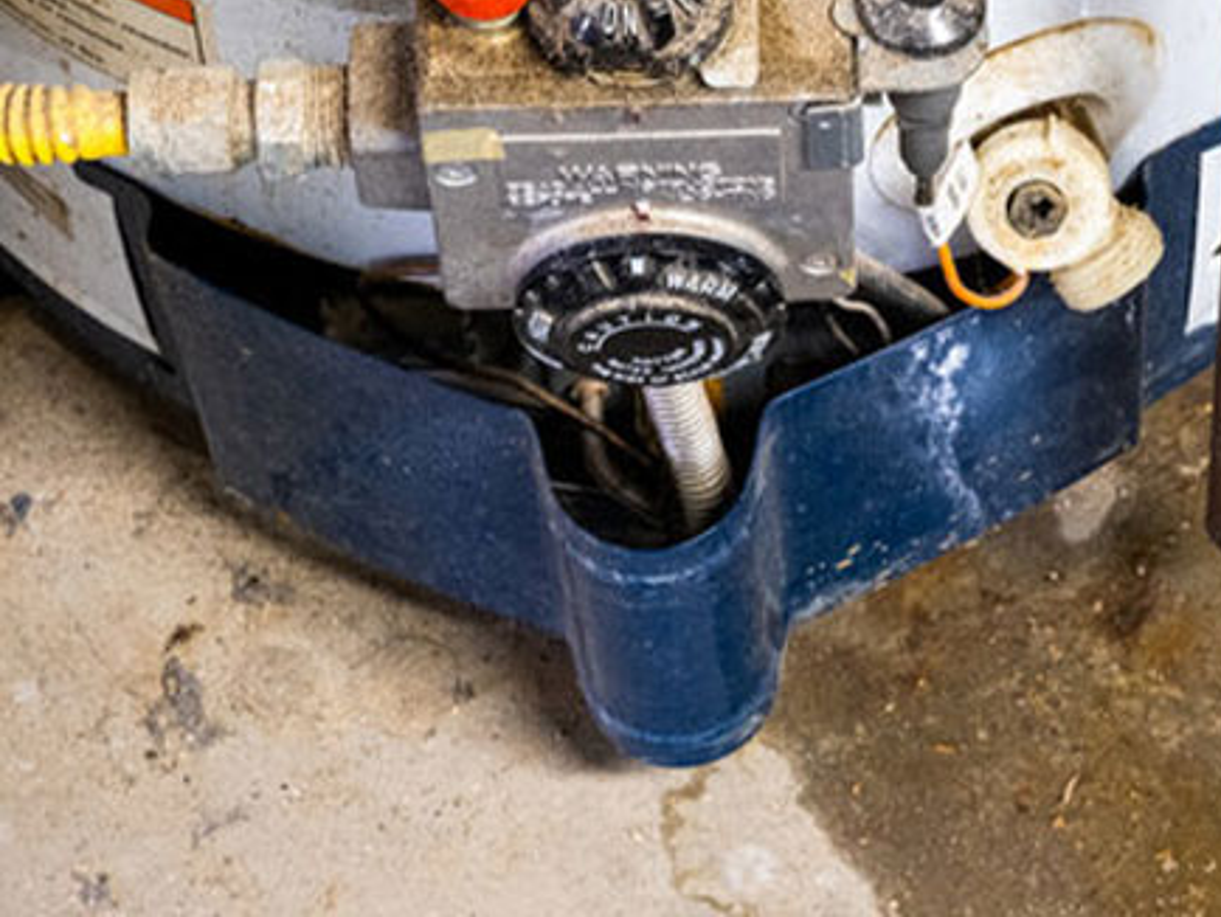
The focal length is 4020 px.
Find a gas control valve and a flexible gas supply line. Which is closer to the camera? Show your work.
Gas control valve: at (654, 122), depth: about 89.3 cm
Flexible gas supply line: at (693, 448), depth: about 101.4 cm
Comparison: 89.3 < 101.4
Closer to the camera: gas control valve
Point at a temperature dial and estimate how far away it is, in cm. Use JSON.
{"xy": [648, 310], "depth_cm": 93.0}
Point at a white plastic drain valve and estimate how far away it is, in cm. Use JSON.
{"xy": [1062, 215], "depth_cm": 101.3}
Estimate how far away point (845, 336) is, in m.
1.065
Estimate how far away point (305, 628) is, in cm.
114.1
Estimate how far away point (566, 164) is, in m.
0.898
